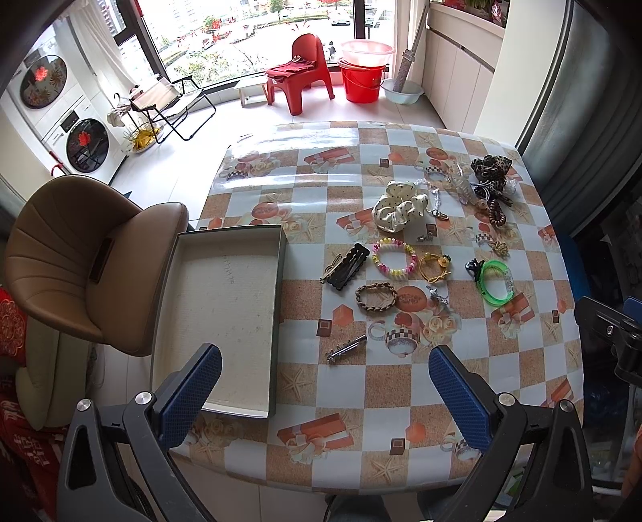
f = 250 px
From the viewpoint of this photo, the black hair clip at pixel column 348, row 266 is 379 millimeters away.
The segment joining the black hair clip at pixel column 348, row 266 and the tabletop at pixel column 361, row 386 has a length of 179 millimeters.
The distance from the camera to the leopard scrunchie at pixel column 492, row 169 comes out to 395 millimeters.
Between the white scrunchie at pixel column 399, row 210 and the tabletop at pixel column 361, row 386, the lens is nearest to the tabletop.
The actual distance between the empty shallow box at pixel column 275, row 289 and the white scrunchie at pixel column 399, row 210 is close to 233 millimeters.
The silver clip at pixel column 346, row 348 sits 327 millimeters from the camera.
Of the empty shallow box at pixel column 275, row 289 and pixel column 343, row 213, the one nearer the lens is the empty shallow box at pixel column 275, row 289.
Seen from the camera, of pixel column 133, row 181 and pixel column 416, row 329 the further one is pixel column 133, row 181.
